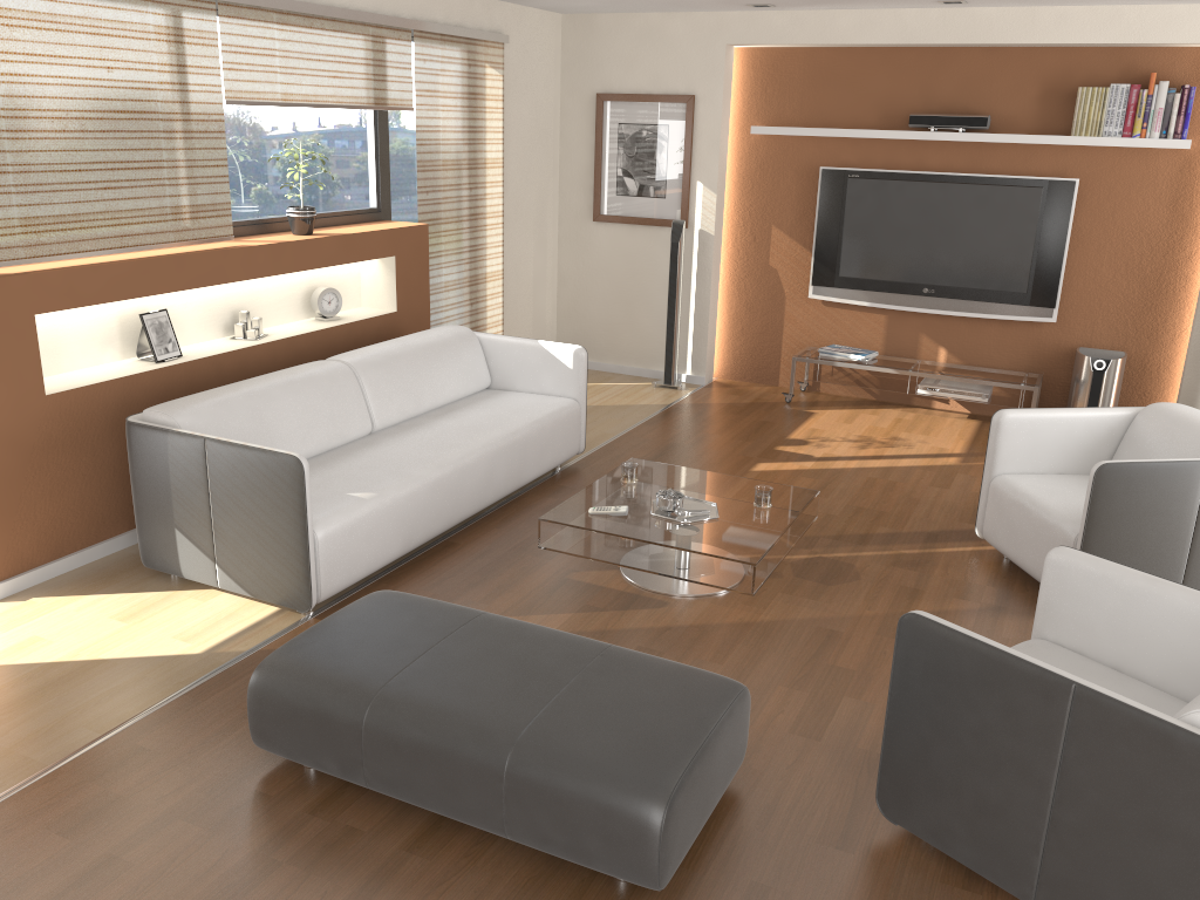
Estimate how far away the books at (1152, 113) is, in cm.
603.6
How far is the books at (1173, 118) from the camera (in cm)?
599.5
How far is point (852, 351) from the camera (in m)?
7.011
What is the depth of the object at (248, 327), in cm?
513.9
